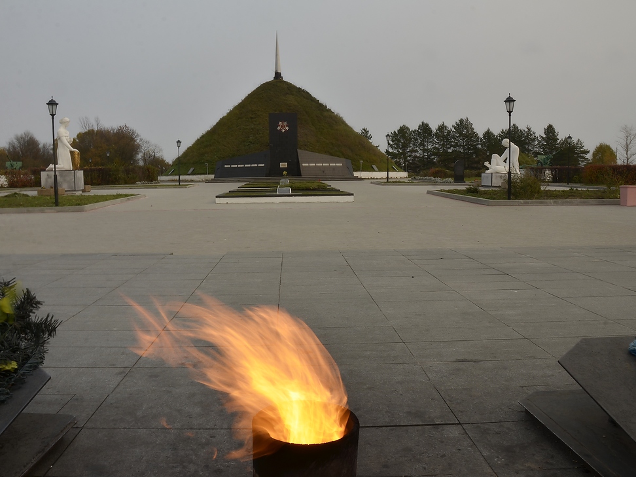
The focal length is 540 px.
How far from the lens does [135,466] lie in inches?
96.0

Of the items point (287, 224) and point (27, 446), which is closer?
point (27, 446)

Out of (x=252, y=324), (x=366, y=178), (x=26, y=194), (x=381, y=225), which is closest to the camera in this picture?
(x=252, y=324)

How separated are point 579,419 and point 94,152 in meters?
74.2

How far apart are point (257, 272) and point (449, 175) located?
189 ft

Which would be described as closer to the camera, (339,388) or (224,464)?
(224,464)

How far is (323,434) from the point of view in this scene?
1895 millimetres

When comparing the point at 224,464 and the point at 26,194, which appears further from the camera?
the point at 26,194

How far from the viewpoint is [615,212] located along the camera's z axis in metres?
17.2

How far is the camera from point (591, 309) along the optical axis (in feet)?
17.2

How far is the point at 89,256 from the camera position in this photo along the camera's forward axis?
8693 millimetres

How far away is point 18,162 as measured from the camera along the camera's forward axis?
193ft

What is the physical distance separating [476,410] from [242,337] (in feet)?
6.80

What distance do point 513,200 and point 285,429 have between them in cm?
1986

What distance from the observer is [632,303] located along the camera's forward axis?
17.9 ft

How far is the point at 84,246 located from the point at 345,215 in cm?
785

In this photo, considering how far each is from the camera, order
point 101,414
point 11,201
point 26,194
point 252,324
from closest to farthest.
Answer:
point 101,414, point 252,324, point 11,201, point 26,194

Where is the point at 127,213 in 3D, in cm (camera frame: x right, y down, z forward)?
(-615, -80, 1734)

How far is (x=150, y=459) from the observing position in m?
2.50

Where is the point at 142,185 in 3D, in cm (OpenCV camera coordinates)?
(-1492, -452, 4590)

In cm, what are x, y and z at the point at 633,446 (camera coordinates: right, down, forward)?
(142, 94, 249)

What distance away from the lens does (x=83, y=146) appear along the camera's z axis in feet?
245

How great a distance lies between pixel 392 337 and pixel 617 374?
2.11 m
